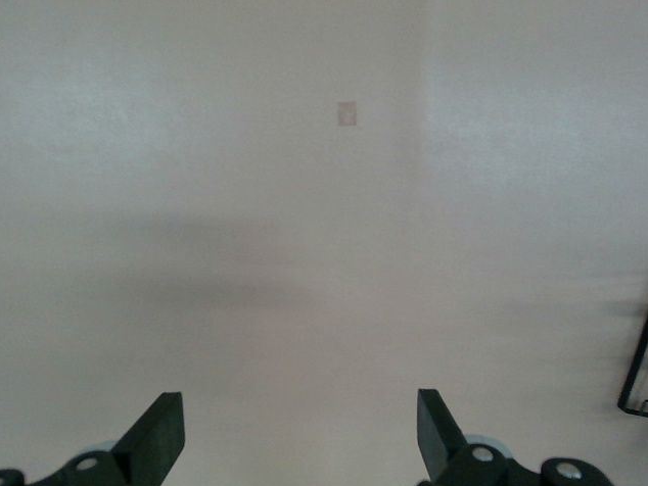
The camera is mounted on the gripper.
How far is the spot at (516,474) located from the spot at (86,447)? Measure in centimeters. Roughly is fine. 72 cm.
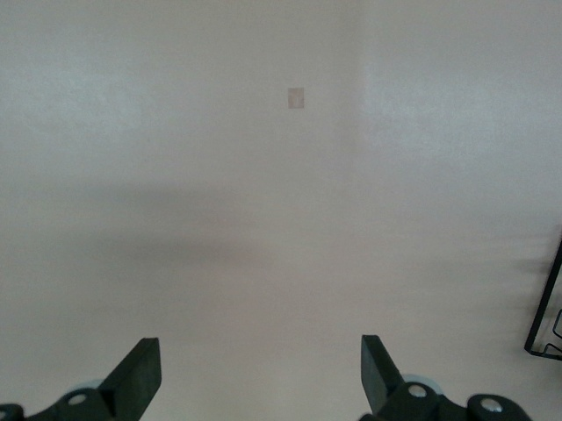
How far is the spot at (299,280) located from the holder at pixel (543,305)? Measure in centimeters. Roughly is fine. 40 cm.
